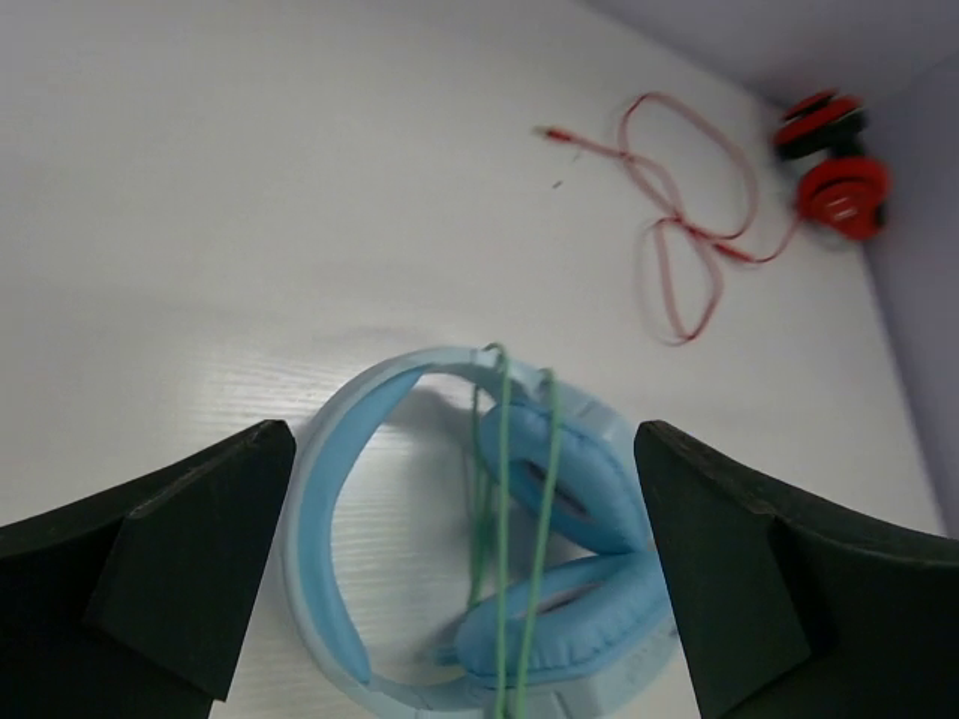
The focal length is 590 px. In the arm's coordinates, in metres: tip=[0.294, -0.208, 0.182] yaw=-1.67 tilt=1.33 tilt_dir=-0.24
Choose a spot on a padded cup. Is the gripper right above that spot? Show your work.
Padded cup: pixel (597, 505)
Going straight down, the gripper lands at: (322, 506)
Error right in the image ≈ 0.127 m
Error up in the image ≈ 0.007 m
Image right, in the arm's axes = (cos(yaw), sin(yaw)) = (cos(-1.67), sin(-1.67)) = (-0.099, -0.995)
Image up, in the arm's axes = (-sin(yaw), cos(yaw)) = (0.995, -0.099)
Move = error right × image right + error up × image up = 0.127 × (-0.099, -0.995) + 0.007 × (0.995, -0.099) = (-0.006, -0.127) m
Target = tip + move = (0.294, -0.208) + (-0.006, -0.127) = (0.288, -0.335) m
Length of the move = √((-0.006)² + (-0.127)²) = 0.127 m
Lined up (within 0.02 m)? 0.127 ≥ 0.02, so no
